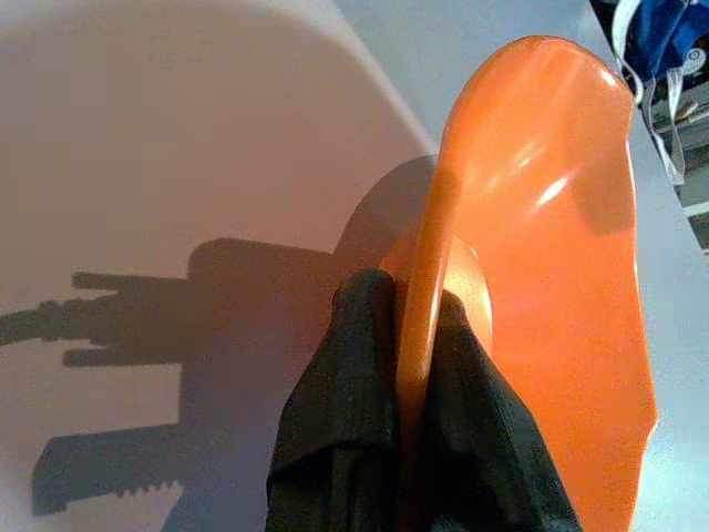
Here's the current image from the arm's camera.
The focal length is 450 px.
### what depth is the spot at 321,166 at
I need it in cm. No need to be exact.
around 13 centimeters

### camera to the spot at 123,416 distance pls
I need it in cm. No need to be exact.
around 8 centimeters

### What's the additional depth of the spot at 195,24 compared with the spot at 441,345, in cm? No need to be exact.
around 4 centimeters

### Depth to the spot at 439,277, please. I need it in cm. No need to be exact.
around 7 centimeters

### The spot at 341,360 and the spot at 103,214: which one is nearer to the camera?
the spot at 341,360

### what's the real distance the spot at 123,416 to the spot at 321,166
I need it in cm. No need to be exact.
around 8 centimeters

